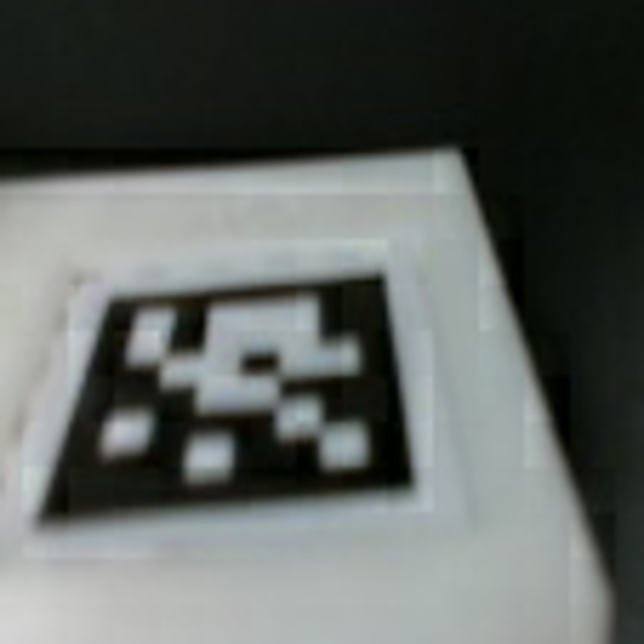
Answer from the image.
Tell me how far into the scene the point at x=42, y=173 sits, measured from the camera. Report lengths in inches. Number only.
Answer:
3
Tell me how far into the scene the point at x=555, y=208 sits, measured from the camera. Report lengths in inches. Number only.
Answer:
3
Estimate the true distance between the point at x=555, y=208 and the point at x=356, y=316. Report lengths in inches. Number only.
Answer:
1
